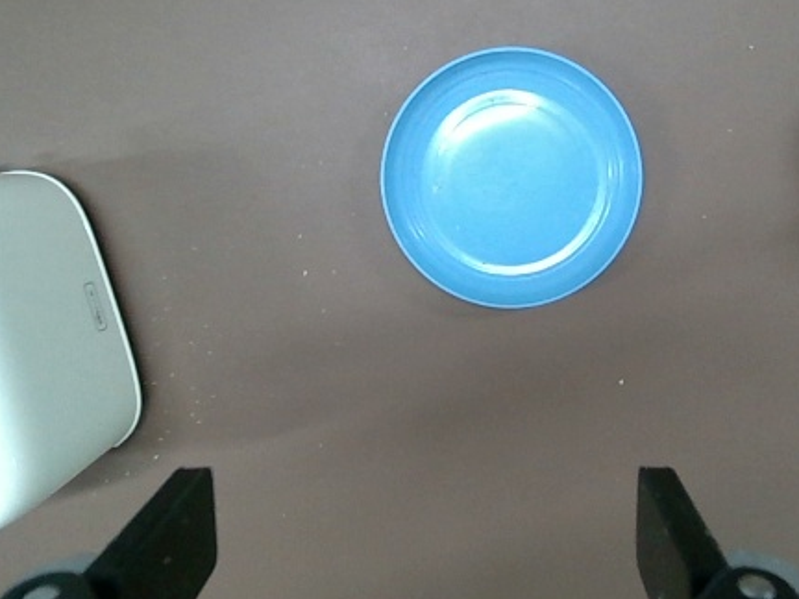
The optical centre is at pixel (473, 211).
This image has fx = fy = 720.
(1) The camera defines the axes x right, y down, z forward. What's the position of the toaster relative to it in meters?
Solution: (-0.281, 0.090, 0.427)
